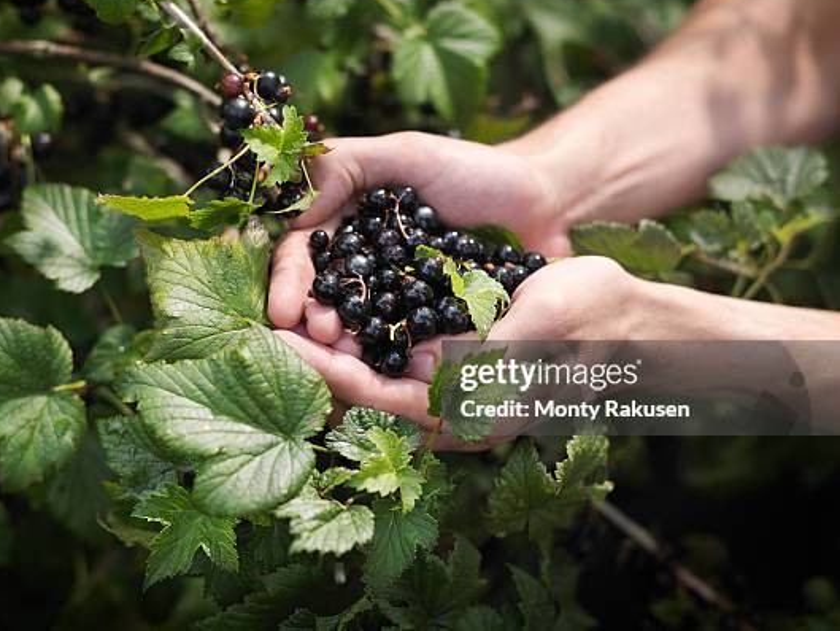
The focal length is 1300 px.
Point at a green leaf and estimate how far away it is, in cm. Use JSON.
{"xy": [237, 420], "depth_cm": 59.2}
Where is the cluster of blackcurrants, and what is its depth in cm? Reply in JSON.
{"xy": [402, 277], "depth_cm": 65.5}
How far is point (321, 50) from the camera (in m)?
0.842
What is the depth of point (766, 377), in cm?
71.2
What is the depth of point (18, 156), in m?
0.780
